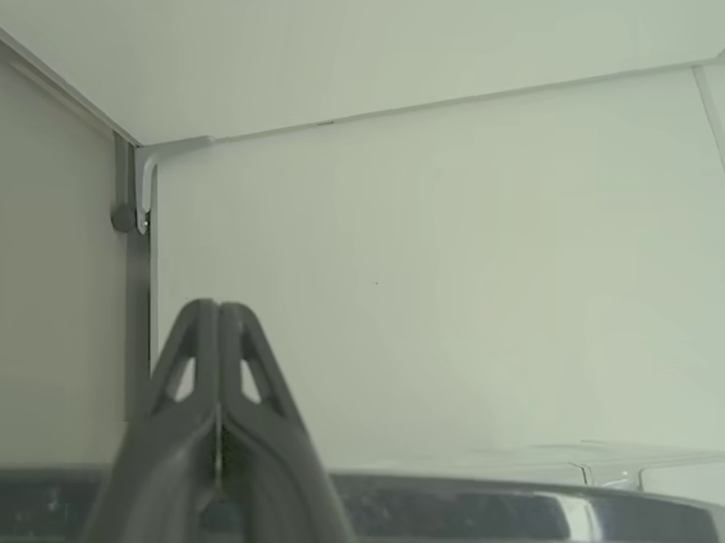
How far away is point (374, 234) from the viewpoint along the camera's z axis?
3.405 ft

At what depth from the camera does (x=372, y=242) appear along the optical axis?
3.405 ft

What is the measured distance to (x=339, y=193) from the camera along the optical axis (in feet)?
3.464

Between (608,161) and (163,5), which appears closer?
(163,5)

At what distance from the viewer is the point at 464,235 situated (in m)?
1.021

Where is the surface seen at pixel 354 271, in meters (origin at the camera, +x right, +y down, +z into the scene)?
(-0.014, 0.001, 1.033)

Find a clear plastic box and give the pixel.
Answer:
[688, 482]

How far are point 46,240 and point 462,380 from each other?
68.9 cm

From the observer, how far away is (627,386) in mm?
963

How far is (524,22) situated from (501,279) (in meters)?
0.367

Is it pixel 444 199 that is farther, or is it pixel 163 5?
pixel 444 199

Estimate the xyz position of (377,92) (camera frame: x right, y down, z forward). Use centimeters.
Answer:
(2.5, -28.2, 100.9)

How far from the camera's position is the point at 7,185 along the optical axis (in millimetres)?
889

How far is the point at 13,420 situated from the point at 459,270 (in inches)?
27.36

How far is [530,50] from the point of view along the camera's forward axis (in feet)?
3.037

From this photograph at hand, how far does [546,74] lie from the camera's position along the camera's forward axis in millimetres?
999

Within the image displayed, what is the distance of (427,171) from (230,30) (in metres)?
0.392
